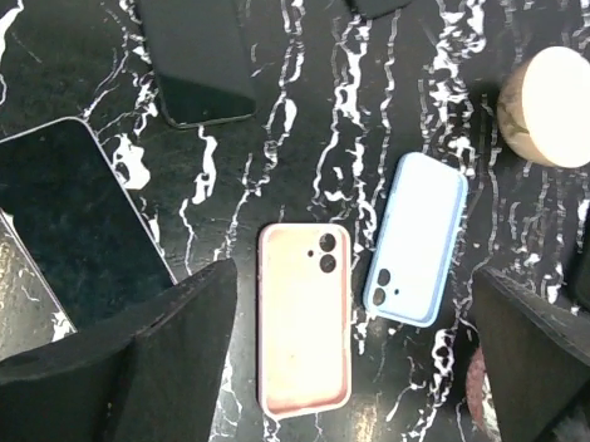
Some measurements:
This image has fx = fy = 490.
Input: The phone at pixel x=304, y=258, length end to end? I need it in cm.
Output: 15.4
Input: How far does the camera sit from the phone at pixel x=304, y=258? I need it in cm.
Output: 40.5
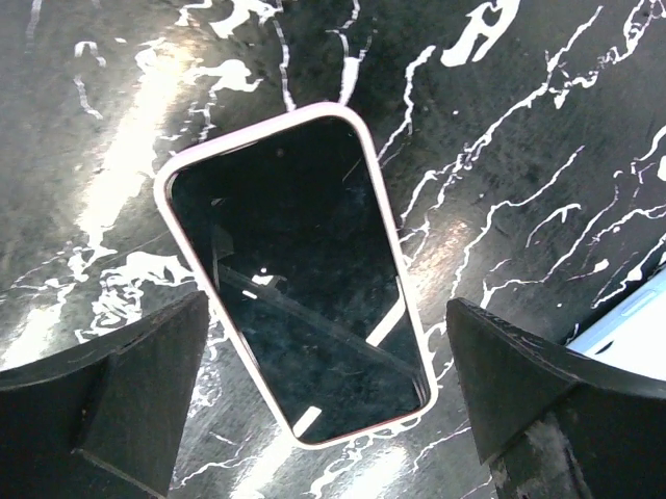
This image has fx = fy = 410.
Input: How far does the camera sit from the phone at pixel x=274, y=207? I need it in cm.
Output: 14.4
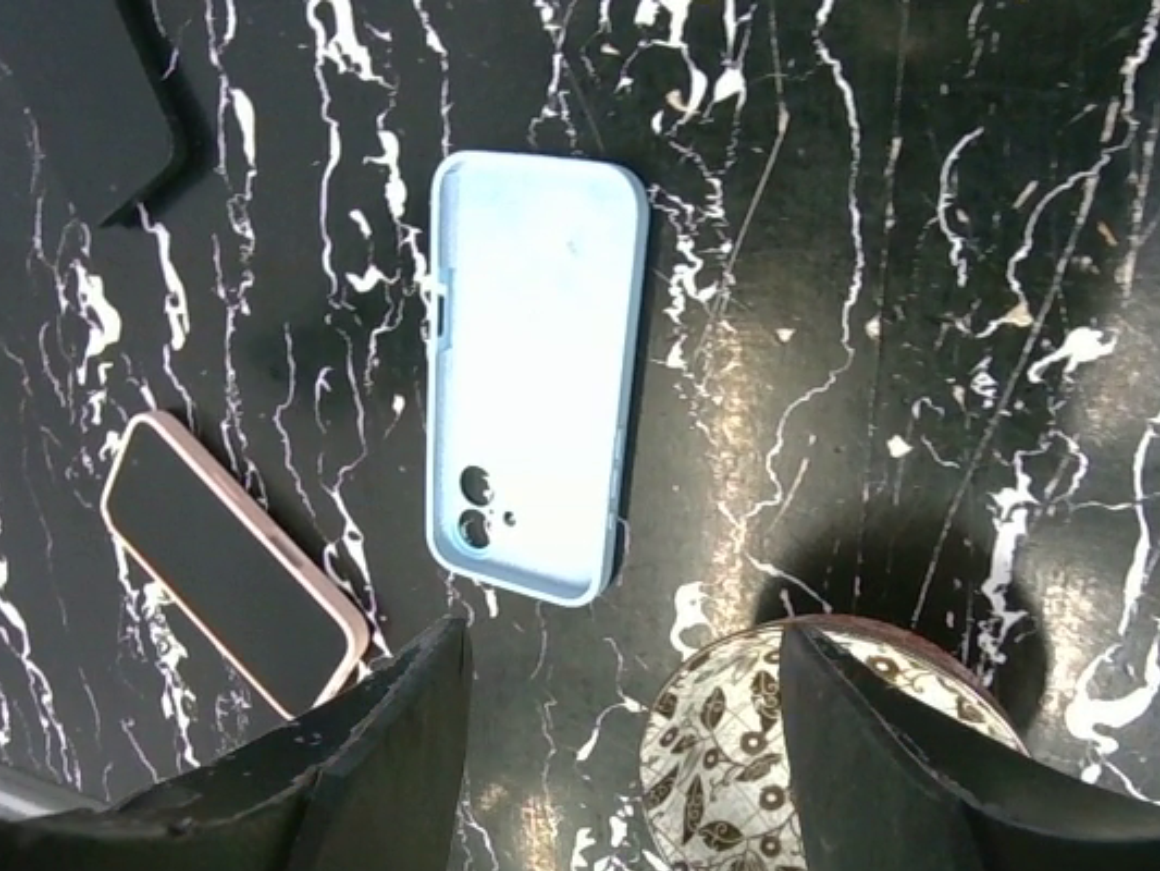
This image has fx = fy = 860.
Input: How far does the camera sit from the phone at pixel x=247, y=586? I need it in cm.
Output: 38.4
